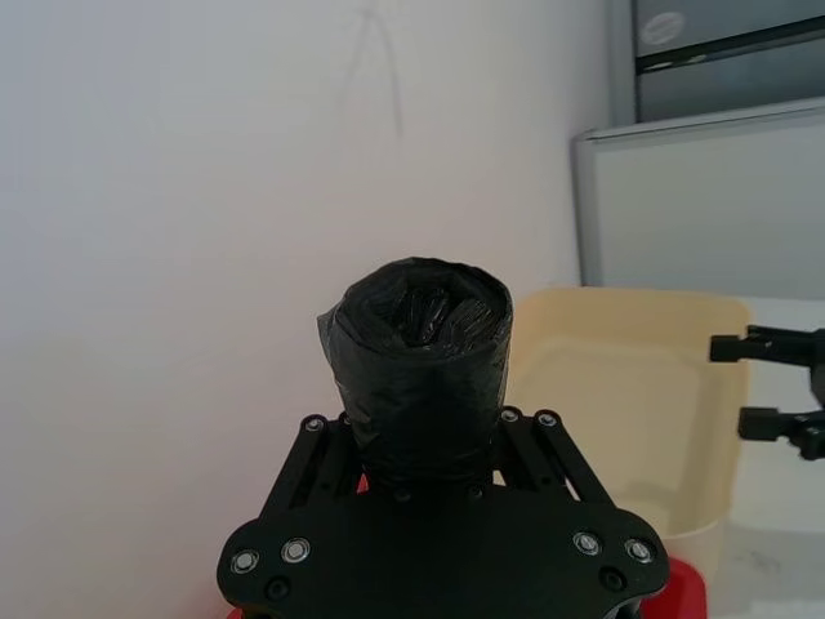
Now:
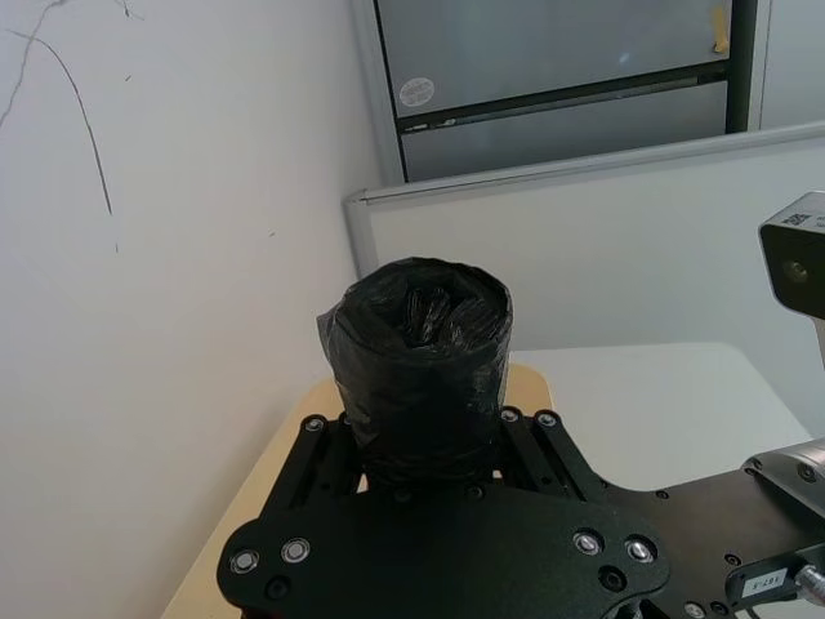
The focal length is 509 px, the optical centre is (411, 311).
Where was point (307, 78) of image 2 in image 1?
[551, 24]
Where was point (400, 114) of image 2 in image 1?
[641, 52]
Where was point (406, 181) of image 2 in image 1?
[638, 121]
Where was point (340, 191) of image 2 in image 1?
[568, 131]
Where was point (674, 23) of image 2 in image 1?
out of view
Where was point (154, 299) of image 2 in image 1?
[422, 207]
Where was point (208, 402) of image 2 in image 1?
hidden
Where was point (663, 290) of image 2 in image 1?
out of view
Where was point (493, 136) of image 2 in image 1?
[746, 70]
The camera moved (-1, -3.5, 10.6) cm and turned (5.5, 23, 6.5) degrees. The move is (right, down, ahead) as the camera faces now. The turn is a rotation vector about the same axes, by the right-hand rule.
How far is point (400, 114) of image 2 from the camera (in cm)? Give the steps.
Same point in image 1: (641, 52)
Lens distortion: small
Corrected for the turn = (641, 52) rotated by (-5.5, -23, -6.5) degrees = (395, 118)
Parallax in x = 395 − 400 = -5 px, too small to triangulate
Depth ≈ 93.5 cm
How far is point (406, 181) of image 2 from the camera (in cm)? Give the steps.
Same point in image 1: (638, 121)
Lens distortion: small
Corrected for the turn = (638, 121) rotated by (-5.5, -23, -6.5) degrees = (400, 177)
Parallax in x = 400 − 406 = -6 px, too small to triangulate
Depth ≈ 97.6 cm
